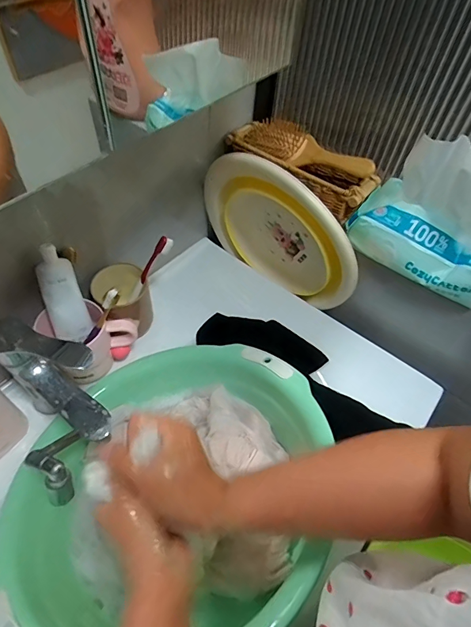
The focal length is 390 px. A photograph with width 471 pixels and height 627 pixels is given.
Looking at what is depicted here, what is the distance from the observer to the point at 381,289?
0.593 meters

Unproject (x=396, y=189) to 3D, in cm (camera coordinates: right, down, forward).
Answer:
(23.1, -17.8, 55.8)

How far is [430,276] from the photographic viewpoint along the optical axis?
1.678ft

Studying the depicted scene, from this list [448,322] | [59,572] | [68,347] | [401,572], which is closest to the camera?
[401,572]

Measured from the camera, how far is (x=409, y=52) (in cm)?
48.8

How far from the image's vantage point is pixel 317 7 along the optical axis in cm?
52.5

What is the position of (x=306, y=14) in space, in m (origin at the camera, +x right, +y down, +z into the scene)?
(0.098, -0.417, 0.542)

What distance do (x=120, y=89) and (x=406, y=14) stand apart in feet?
1.574

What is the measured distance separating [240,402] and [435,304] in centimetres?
31.2

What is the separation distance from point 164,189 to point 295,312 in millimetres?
342

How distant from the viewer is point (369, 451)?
0.310 metres

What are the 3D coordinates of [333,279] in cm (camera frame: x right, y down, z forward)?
(15.1, -5.2, 59.8)

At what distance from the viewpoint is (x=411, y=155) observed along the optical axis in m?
0.479

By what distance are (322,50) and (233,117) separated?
159 millimetres

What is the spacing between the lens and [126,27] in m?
0.636

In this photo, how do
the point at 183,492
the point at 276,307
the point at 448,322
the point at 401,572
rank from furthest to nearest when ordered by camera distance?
the point at 276,307, the point at 448,322, the point at 401,572, the point at 183,492

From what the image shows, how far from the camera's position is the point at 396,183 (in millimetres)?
564

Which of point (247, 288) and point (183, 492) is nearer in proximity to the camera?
point (183, 492)

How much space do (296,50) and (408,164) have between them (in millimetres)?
258

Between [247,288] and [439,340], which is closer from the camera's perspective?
[439,340]

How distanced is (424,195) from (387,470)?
14.88 inches

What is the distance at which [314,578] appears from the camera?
0.327 metres

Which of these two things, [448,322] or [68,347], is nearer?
[68,347]
